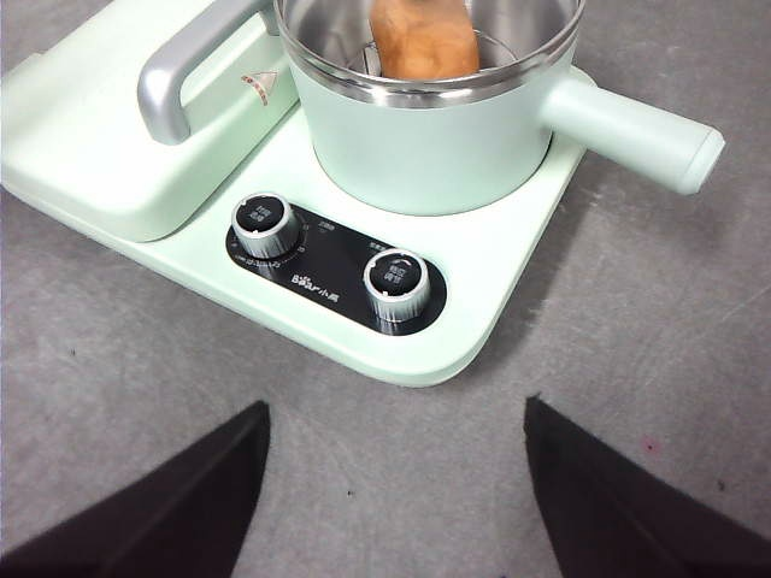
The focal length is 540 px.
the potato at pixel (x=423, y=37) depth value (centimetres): 27.6
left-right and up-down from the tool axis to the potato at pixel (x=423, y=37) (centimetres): right by 1.4, up by 9.0
